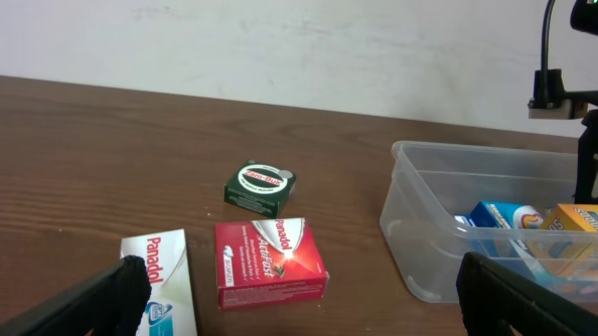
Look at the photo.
the red box at pixel column 271, row 272 gripper-relative location:
left by 1.9 cm; down by 12.6 cm; forward by 12.3 cm
left or right from the fingertips to the yellow box at pixel column 580, row 218:
right
gripper advance to level with the yellow box at pixel column 580, row 218:
16.4 cm
jaw tips to the green box at pixel column 258, row 188 forward along the gripper's pointing direction:
23.5 cm
